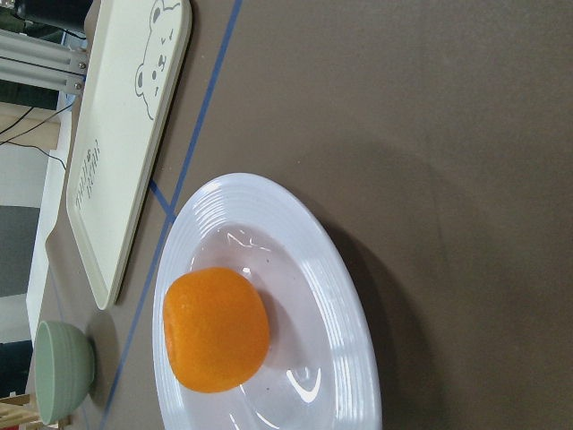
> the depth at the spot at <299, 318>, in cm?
22.5 cm
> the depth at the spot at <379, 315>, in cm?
20.4 cm
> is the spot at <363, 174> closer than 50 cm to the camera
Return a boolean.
true
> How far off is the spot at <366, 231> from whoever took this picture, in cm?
21.2 cm
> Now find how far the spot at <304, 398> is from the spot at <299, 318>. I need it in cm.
4.2 cm
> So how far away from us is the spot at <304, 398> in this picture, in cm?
22.1 cm
